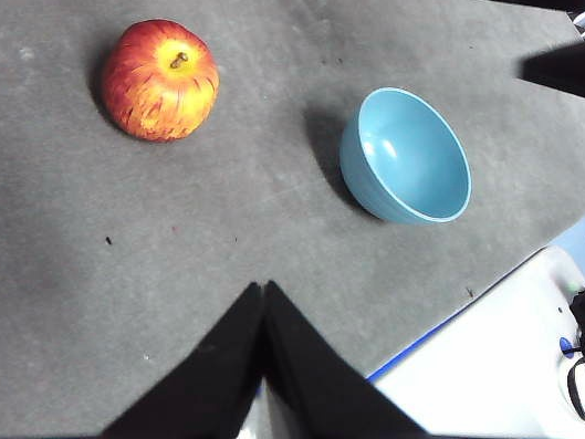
Do you know how wide the blue bowl located at (407, 157) is in mm? Just the number. 116
